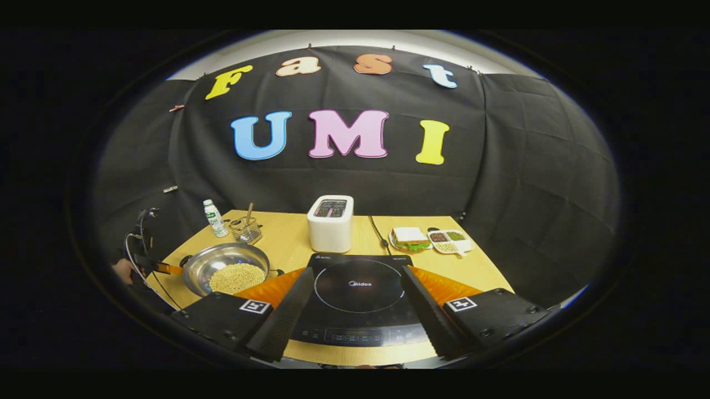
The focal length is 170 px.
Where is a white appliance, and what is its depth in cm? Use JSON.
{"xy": [329, 216], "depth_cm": 45.9}
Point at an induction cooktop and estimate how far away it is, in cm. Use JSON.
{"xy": [344, 325], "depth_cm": 22.7}
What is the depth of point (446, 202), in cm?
84.9
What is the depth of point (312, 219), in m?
0.443
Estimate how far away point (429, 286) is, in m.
0.099
